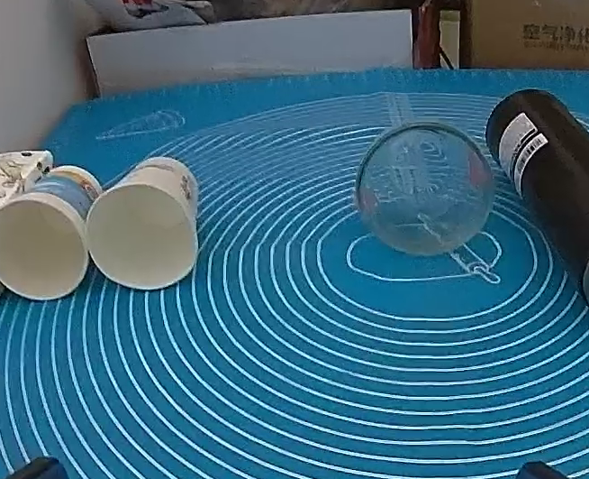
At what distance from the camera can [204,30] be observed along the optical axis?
68.2 cm

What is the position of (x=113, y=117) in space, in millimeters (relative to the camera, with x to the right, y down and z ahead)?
(-183, -126, 657)

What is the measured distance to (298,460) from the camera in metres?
0.281

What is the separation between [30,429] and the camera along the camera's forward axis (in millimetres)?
308

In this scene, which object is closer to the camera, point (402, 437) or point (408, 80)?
point (402, 437)

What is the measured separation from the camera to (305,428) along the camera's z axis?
0.975 ft

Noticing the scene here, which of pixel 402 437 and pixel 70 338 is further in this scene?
pixel 70 338

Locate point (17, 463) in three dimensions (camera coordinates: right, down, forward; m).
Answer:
(-0.133, 0.105, 0.289)

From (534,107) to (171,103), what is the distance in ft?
1.230

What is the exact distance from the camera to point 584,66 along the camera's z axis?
709 millimetres

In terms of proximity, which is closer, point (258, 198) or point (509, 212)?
point (509, 212)

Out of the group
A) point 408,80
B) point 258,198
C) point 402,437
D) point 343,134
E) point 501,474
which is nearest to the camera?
point 501,474

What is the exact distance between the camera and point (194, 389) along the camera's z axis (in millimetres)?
325

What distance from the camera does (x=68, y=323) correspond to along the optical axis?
14.91 inches

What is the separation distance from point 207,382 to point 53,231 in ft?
0.456

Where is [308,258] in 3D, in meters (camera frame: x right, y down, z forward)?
(0.009, 0.011, 0.412)

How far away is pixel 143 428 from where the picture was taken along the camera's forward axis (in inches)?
11.99

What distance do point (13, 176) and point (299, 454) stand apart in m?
0.287

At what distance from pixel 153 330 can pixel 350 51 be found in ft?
1.374

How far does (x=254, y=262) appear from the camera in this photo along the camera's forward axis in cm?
41.2

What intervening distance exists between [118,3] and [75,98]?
0.123m

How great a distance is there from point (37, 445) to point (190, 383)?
0.274 feet

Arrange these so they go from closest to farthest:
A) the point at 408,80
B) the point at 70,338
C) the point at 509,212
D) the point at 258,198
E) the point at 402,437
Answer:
1. the point at 402,437
2. the point at 70,338
3. the point at 509,212
4. the point at 258,198
5. the point at 408,80
